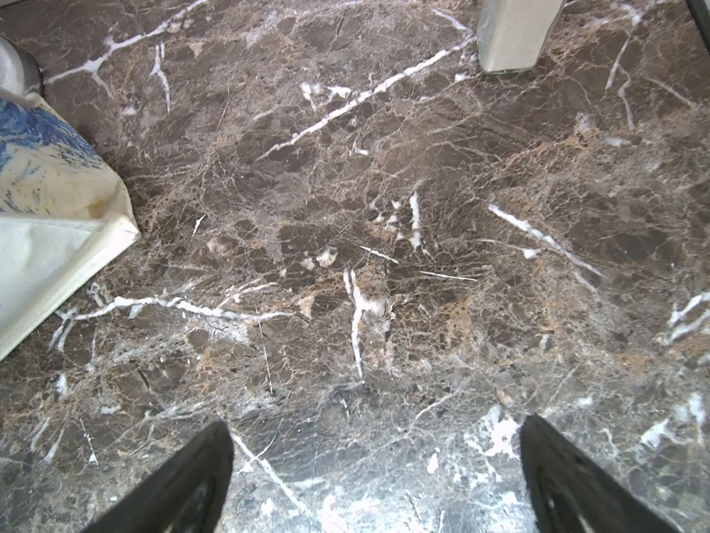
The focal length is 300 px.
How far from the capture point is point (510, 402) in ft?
0.61

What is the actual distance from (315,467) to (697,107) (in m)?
0.35

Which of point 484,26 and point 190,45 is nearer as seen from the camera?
point 484,26

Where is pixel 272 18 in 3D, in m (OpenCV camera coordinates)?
(-0.073, -0.206, 0.270)

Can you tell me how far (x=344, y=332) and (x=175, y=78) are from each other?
260mm

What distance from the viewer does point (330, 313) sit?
0.22m

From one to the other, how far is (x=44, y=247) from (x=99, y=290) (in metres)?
0.06

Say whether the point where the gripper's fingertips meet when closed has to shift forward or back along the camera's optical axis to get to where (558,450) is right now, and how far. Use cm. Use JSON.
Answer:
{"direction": "back", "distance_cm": 2.2}

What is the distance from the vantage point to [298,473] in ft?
0.67

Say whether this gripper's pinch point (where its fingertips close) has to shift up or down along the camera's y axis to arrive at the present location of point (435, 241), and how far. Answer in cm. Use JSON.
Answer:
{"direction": "up", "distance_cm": 6.7}

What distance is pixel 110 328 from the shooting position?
0.24m

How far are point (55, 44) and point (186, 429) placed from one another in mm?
363

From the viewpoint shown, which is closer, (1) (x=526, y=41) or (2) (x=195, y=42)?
(1) (x=526, y=41)

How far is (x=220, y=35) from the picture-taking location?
0.28 m

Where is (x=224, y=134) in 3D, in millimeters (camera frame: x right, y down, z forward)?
(-108, -103, 257)

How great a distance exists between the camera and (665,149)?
0.19m

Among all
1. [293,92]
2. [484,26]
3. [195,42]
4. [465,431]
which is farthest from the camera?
[195,42]

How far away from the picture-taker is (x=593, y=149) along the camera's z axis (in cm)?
20.3

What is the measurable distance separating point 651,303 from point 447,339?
0.13 meters

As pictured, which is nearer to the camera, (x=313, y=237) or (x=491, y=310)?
(x=491, y=310)

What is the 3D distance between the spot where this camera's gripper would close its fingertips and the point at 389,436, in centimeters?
11.6

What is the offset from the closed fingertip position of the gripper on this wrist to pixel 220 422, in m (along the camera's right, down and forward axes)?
(-0.048, -0.005, 0.000)

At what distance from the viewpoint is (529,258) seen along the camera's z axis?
0.20m

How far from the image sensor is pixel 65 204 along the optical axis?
8.22 inches

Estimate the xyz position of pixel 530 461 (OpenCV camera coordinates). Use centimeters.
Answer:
(5.3, 5.5, 8.6)

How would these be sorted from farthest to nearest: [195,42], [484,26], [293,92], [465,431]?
1. [195,42]
2. [293,92]
3. [484,26]
4. [465,431]

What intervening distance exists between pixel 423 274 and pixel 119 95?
1.019ft
